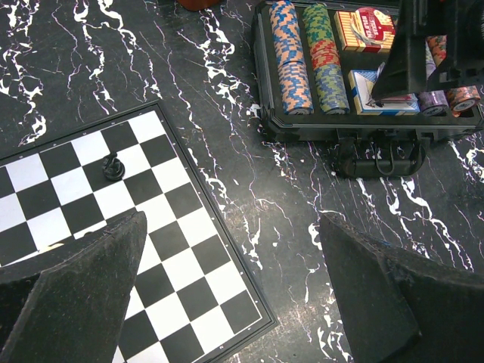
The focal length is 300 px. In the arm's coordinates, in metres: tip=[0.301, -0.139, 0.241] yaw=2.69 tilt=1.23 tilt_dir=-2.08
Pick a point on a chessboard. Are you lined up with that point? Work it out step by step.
Chessboard: pixel (197, 308)
Where the gripper would land, going straight down: (201, 259)
Error right in the picture: about -0.002 m
Error up in the picture: about -0.051 m
Picture right, in the arm's axes = (cos(yaw), sin(yaw)) = (cos(2.69), sin(2.69)) = (-0.900, 0.436)
Picture up, in the arm's axes = (-sin(yaw), cos(yaw)) = (-0.436, -0.900)
Move = error right * picture right + error up * picture up = -0.002 * (-0.900, 0.436) + (-0.051) * (-0.436, -0.900) = (0.024, 0.045) m
New position = tip + move = (0.301, -0.139) + (0.024, 0.045) = (0.325, -0.094) m
Distance to move = sqrt(0.024^2 + 0.045^2) = 0.051 m
Lined up (within 0.02 m)? 0.051 >= 0.02, so no
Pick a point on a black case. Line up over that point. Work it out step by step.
Black case: pixel (411, 132)
Where the gripper would land, going straight down: (201, 259)
Error right in the picture: about 0.283 m
Error up in the picture: about 0.180 m
Picture right, in the arm's axes = (cos(yaw), sin(yaw)) = (cos(2.69), sin(2.69)) = (-0.900, 0.436)
Picture up, in the arm's axes = (-sin(yaw), cos(yaw)) = (-0.436, -0.900)
Move = error right * picture right + error up * picture up = 0.283 * (-0.900, 0.436) + 0.180 * (-0.436, -0.900) = (-0.333, -0.039) m
New position = tip + move = (0.301, -0.139) + (-0.333, -0.039) = (-0.032, -0.178) m
Distance to move = sqrt((-0.333)^2 + (-0.039)^2) = 0.335 m
Lined up before the move (within 0.02 m)? 0.335 >= 0.02, so no
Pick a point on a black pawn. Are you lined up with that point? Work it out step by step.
Black pawn: pixel (113, 168)
Where the gripper would land, going straight down: (201, 259)
Error right in the picture: about -0.106 m
Error up in the picture: about 0.097 m
Picture right, in the arm's axes = (cos(yaw), sin(yaw)) = (cos(2.69), sin(2.69)) = (-0.900, 0.436)
Picture up, in the arm's axes = (-sin(yaw), cos(yaw)) = (-0.436, -0.900)
Move = error right * picture right + error up * picture up = -0.106 * (-0.900, 0.436) + 0.097 * (-0.436, -0.900) = (0.053, -0.134) m
New position = tip + move = (0.301, -0.139) + (0.053, -0.134) = (0.354, -0.273) m
Distance to move = sqrt(0.053^2 + (-0.134)^2) = 0.144 m
Lined up (within 0.02 m)? 0.144 >= 0.02, so no
